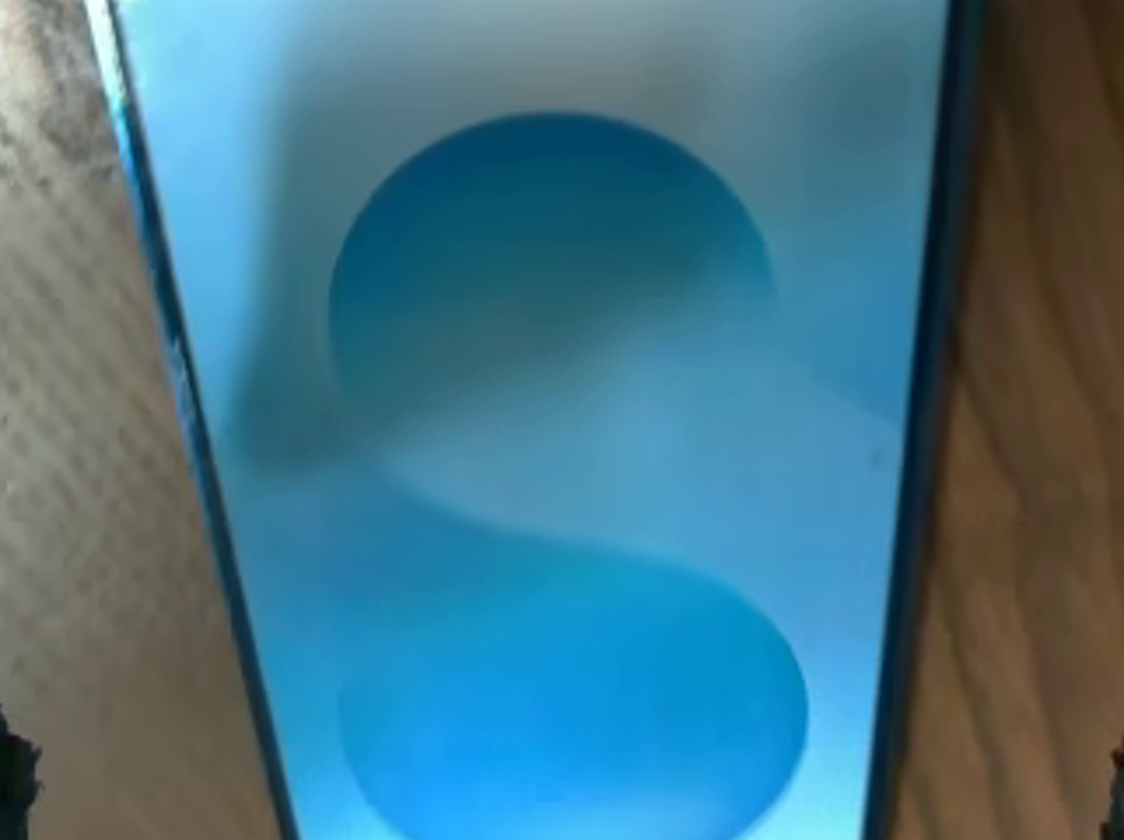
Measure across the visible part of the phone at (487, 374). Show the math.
Real size ≈ 7.8 cm
Opposite edges: (173, 377), (936, 372)
Apparent size = √((936 − 173)² + (377 − 372)²) = 763 px
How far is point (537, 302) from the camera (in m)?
0.111
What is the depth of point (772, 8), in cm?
10.0
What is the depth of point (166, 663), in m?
0.140
